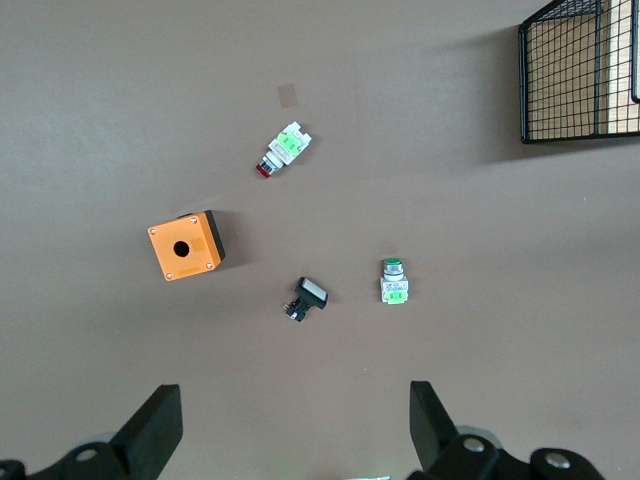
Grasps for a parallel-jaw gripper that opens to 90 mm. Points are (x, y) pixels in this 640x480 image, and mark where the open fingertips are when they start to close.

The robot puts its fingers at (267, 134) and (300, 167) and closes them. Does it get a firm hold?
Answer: Yes

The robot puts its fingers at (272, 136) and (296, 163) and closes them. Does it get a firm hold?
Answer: Yes

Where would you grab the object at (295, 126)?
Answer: [[268, 136], [297, 166]]

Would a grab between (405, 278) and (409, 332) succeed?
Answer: No

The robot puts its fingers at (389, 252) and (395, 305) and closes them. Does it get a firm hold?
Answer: Yes

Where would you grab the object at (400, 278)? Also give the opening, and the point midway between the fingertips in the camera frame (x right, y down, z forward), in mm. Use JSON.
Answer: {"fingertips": [[373, 280], [411, 277]], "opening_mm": 57, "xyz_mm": [105, 53, 589]}

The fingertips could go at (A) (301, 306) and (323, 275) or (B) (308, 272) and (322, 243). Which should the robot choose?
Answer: A

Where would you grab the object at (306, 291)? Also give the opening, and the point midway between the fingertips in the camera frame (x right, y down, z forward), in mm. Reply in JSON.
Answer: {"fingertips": [[301, 304], [321, 277]], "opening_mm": 53, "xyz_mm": [-17, 71, 591]}

